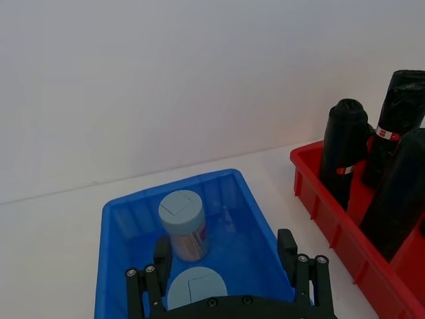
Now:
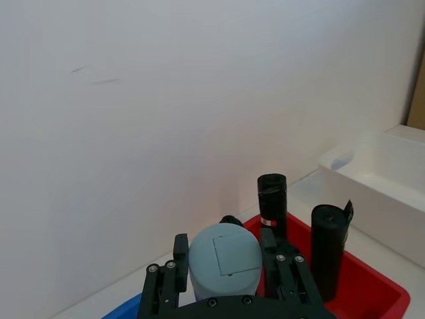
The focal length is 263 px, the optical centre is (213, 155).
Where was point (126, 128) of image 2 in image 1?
out of view
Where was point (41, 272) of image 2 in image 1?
[121, 129]
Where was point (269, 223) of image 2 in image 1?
[388, 136]
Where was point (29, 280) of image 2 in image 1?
[110, 133]
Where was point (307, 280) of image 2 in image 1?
on the gripper
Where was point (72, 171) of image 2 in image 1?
[169, 18]
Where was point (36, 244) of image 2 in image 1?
[121, 97]
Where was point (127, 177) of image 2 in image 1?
[224, 46]
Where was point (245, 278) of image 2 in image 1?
moved
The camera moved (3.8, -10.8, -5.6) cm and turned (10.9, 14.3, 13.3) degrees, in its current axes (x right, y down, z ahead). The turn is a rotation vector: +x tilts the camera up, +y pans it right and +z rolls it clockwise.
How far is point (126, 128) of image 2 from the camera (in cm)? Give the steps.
Same point in image 1: out of view, so can't triangulate
Estimated depth ≈ 40.5 cm
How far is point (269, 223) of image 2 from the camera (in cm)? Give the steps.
Same point in image 1: (388, 136)
Lens distortion: small
Corrected for the turn = (388, 136) rotated by (-10.9, -14.3, -13.3) degrees = (303, 157)
Disparity in y = 157 - 223 = -66 px
Pixels from centre = 157 - 155 = 2 px
Depth = (focal length × move down - pixels from centre × move ahead) / disparity = (263 × (-10.8) - 2 × (-5.6)) / (-66) = (-2840.4 - (-11.2)) / (-66) = -2829.2 / (-66) = 42.9 cm
